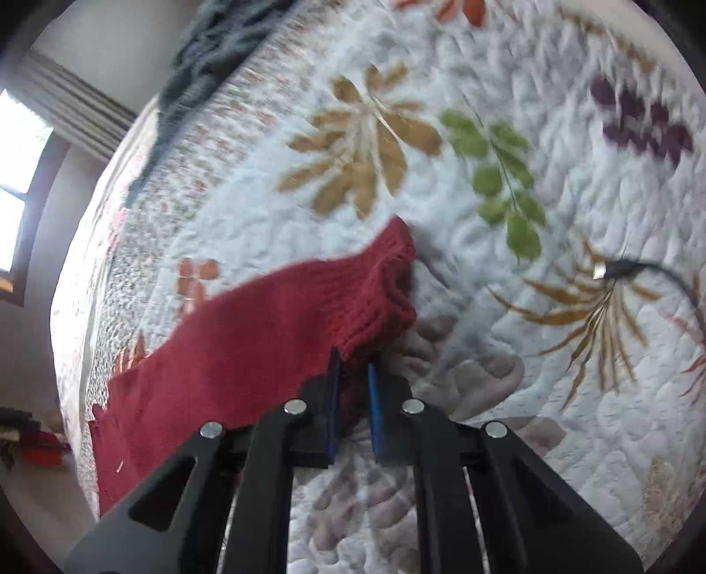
Query: Tell me: the point at [227, 270] or the point at [396, 480], which is nearer the camera?
1) the point at [227, 270]
2) the point at [396, 480]
Result: 2)
Query: checking depth order, the point at [554, 375] or the point at [437, 64] nearer the camera?
1) the point at [554, 375]
2) the point at [437, 64]
Result: 1)
Query: Of the two, the point at [485, 439] and the point at [466, 409], which one is farther back?
1) the point at [466, 409]
2) the point at [485, 439]
Result: 1)
Query: Quick one: depth of the point at [551, 417]?
1) 82 mm
2) 57 mm
3) 119 mm
Result: 1)
Query: Judging from the image, how far is the point at [227, 270] from the point at [554, 375]?
1) 321 mm
2) 188 mm
Result: 2)
